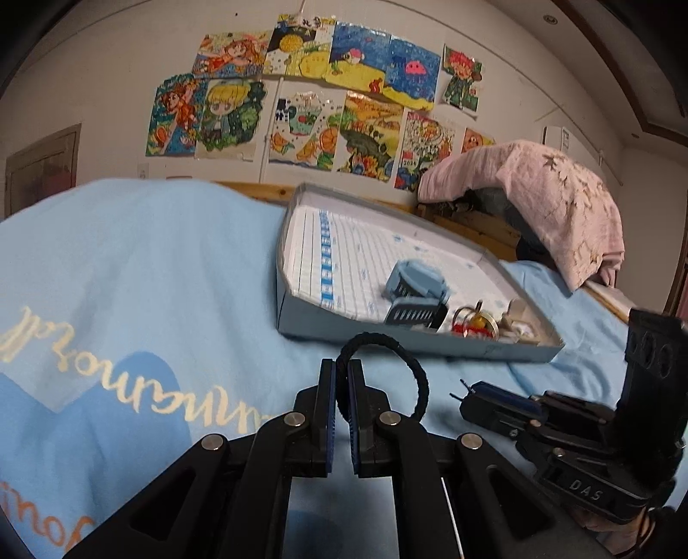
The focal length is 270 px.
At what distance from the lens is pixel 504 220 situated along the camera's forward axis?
2.126 ft

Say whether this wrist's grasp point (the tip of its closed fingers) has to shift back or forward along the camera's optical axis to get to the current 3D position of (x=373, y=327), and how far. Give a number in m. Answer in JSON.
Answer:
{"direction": "forward", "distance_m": 0.043}

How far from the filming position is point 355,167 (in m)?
0.993

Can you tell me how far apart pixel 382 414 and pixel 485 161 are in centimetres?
82.3

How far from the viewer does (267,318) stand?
0.177 m

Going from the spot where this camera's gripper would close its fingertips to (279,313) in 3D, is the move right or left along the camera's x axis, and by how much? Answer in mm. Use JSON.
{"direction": "left", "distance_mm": 40}

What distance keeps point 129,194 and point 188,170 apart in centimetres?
88.3

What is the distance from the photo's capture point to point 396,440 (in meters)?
0.064

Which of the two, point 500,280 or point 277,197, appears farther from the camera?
point 277,197

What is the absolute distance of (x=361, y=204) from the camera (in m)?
0.371

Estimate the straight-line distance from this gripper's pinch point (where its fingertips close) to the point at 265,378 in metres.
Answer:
0.044

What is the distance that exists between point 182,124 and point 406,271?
110.7 centimetres

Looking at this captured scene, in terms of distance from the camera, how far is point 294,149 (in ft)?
2.995

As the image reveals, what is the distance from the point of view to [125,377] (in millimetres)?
93

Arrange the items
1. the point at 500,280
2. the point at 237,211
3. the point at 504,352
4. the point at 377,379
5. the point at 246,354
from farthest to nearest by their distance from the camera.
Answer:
the point at 500,280 > the point at 237,211 > the point at 504,352 > the point at 377,379 > the point at 246,354

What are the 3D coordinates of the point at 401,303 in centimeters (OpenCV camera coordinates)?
(3.6, 0.2, 15.6)

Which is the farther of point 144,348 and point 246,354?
point 246,354

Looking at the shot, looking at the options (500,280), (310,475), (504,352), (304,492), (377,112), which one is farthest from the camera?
(377,112)

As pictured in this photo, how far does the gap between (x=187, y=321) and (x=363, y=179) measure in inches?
40.92

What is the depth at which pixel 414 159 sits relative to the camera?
39.85 inches

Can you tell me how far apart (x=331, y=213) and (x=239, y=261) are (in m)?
0.201

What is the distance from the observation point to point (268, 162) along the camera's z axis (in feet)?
3.013

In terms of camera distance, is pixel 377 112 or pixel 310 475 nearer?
pixel 310 475

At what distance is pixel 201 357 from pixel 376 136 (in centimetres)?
109.7

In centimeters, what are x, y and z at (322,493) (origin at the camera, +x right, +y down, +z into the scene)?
(-0.8, 8.7, 9.6)

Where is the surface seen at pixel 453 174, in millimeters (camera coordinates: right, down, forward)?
(401, -445, 810)

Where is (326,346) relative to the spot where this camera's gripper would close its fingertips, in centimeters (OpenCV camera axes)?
(-1.0, -0.3, 5.0)
